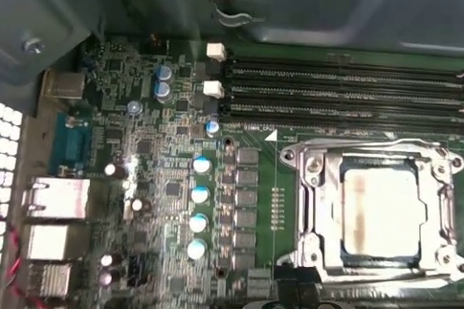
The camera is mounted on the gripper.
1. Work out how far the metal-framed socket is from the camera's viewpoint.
19.3 cm.
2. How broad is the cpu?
4.5 cm.
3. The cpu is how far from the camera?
19.5 cm.
